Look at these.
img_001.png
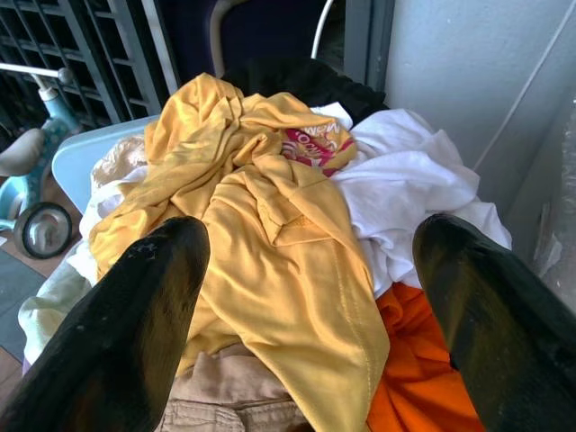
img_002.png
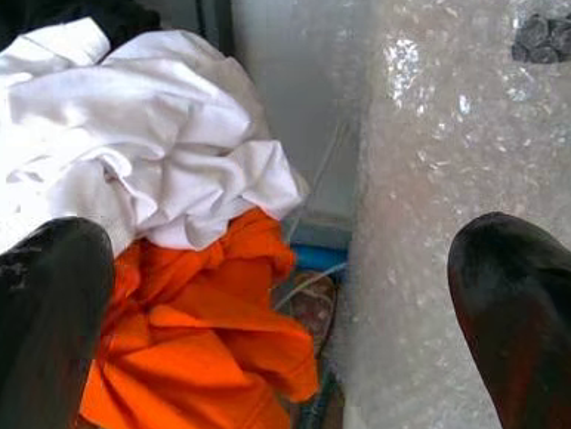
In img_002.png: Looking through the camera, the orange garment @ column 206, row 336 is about 26.0 centimeters away.
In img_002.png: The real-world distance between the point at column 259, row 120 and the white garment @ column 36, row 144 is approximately 12.8 centimeters.
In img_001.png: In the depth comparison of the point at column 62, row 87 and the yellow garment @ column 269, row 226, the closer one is the yellow garment @ column 269, row 226.
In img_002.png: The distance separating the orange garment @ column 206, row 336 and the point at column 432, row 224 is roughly 11.1 centimeters.
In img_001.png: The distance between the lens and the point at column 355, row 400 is 17.4 centimeters.
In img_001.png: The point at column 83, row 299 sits 6.6 centimeters from the camera.
